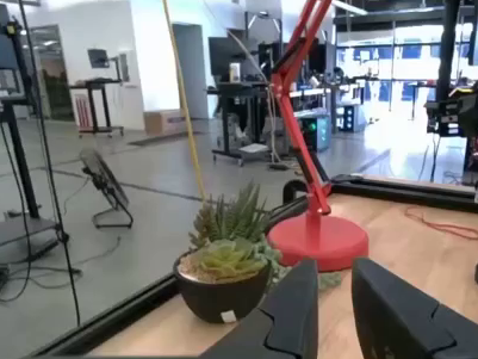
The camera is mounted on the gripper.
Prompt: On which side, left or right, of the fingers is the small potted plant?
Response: left

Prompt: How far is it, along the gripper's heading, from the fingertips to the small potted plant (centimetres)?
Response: ~22.9 centimetres

